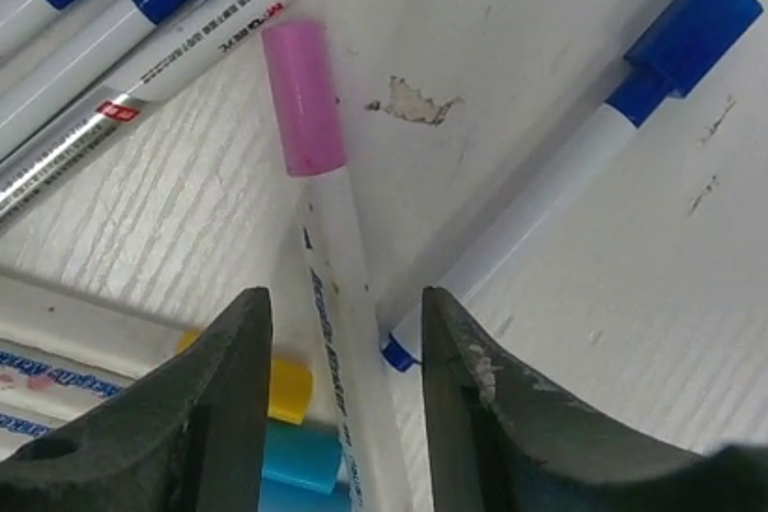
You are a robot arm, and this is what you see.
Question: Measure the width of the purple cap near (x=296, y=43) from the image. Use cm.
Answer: 1.2 cm

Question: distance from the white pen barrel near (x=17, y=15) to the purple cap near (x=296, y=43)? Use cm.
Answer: 5.4 cm

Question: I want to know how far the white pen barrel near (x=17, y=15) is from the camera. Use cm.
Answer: 14.1 cm

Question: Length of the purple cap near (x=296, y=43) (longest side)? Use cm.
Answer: 3.0 cm

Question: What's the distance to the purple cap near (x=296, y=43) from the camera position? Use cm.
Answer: 14.3 cm

